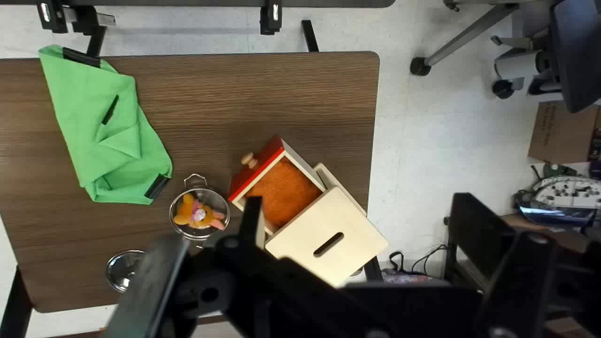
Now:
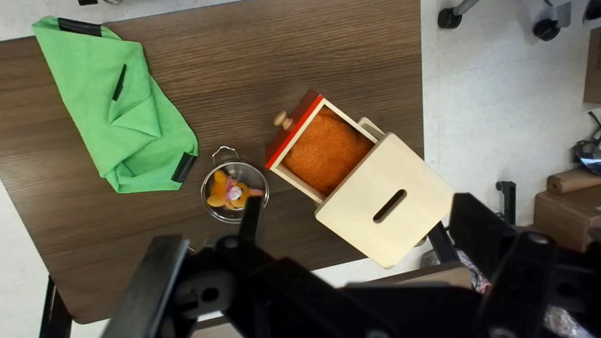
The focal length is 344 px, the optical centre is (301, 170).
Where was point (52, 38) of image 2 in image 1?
[55, 64]
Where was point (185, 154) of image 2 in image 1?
[160, 175]
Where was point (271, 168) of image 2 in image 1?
[233, 201]
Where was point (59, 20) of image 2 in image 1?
[63, 50]
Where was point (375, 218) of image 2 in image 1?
[315, 253]
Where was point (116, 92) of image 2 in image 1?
[106, 117]
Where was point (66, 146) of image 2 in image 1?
[52, 155]
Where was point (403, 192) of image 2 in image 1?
[341, 234]
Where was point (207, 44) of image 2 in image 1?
[192, 86]
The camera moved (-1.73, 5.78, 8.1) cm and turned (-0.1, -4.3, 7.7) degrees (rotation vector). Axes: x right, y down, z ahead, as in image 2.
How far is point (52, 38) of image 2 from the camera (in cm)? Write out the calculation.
In image 1: (55, 64)
Lens distortion: small
With the camera's turn undone = (55, 64) rotated by (0.1, 4.3, -7.7) degrees = (81, 99)
Disparity in y = 99 − 38 = 61 px
Pixels from centre = 99 − 170 = -71 px
Depth = (focal length × move down − pixels from centre × move ahead) / disparity = (344 × 5.78 − (-71) × 8.1) / 61 = (1988.32 − (-575.1)) / 61 = 2563.42 / 61 = 42.0 cm
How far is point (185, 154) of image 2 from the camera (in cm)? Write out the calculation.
In image 1: (160, 175)
Lens distortion: small
With the camera's turn undone = (160, 175) rotated by (0.1, 4.3, -7.7) degrees = (191, 191)
Disparity in y = 191 − 154 = 37 px
Pixels from centre = 191 − 170 = 21 px
Depth = (focal length × move down − pixels from centre × move ahead) / disparity = (344 × 5.78 − 21 × 8.1) / 37 = (1988.32 − 170.1) / 37 = 1818.22 / 37 = 49.1 cm
